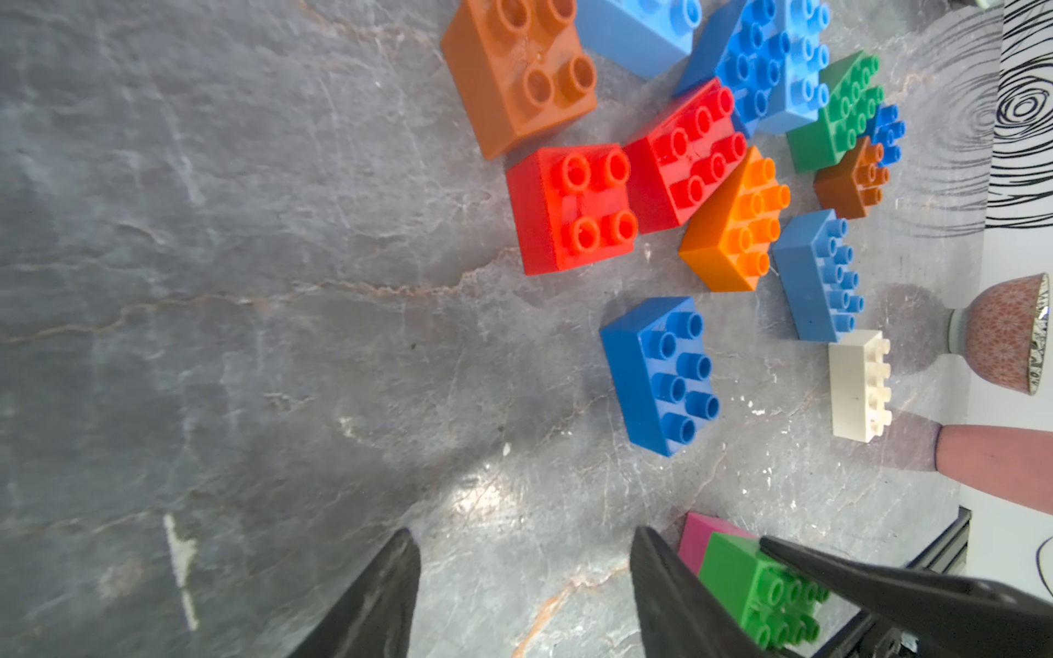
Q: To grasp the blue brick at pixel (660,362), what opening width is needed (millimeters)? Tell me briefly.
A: 37 millimetres, roughly.
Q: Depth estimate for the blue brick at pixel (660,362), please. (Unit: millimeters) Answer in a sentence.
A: I'd say 131 millimetres.
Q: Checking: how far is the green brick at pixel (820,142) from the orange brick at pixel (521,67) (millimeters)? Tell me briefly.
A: About 193 millimetres apart.
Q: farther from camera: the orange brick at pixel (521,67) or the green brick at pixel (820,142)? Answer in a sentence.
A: The green brick, it's more distant.
